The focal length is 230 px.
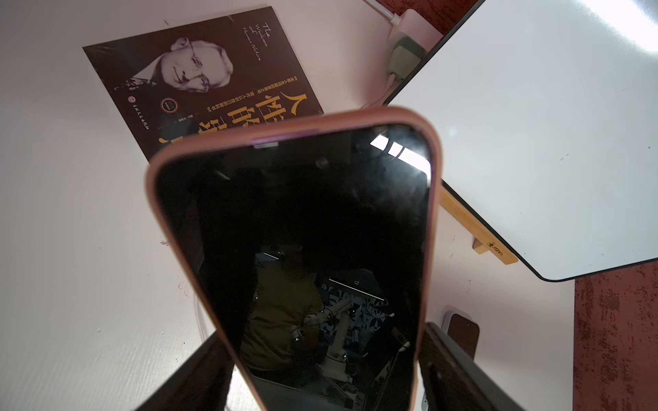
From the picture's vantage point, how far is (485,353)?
40.2 centimetres

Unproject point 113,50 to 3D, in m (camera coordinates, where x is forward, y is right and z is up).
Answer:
(0.234, -0.218, 0.146)

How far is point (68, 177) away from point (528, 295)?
2.369 ft

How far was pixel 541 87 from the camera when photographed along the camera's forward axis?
23.1cm

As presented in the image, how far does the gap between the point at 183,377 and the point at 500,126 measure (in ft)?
1.109

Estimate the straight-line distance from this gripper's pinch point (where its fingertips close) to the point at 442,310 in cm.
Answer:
35.7

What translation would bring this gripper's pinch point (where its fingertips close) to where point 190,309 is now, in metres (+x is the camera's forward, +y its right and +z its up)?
(0.153, -0.148, -0.057)

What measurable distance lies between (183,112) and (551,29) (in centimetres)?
36.2

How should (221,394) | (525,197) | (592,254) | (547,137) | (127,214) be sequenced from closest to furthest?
(221,394) → (127,214) → (547,137) → (525,197) → (592,254)

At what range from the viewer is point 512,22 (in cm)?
20.7

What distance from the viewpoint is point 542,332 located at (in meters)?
0.467

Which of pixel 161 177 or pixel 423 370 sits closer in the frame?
pixel 161 177

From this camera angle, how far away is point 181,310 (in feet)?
0.804

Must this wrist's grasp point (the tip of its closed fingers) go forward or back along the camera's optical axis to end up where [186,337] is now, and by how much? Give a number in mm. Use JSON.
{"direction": "forward", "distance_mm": 149}

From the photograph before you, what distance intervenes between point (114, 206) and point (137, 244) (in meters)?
0.042

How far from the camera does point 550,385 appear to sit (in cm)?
46.1

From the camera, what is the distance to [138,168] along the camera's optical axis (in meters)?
0.243

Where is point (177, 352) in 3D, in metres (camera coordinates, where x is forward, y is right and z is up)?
(0.240, -0.156, -0.146)

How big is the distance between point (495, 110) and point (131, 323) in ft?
1.431

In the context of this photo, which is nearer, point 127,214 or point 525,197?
point 127,214

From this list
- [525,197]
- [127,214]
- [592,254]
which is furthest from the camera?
[592,254]

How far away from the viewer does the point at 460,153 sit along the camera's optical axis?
0.298 meters

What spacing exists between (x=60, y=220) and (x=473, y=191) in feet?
1.556

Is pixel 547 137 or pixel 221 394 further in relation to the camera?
pixel 547 137

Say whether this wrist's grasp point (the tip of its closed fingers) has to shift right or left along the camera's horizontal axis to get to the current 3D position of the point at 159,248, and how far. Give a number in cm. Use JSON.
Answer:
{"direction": "left", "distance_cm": 17.7}

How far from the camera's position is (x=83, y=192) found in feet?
0.737

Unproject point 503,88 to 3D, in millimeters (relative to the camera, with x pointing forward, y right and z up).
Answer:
(241, 185, 112)
